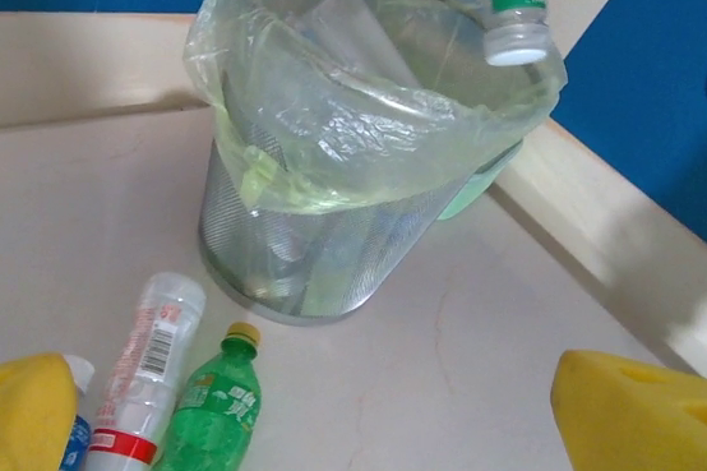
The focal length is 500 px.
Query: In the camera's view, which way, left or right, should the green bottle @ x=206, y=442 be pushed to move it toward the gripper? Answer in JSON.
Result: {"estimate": "right"}
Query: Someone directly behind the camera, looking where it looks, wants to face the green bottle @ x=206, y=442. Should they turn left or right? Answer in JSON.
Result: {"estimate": "left"}
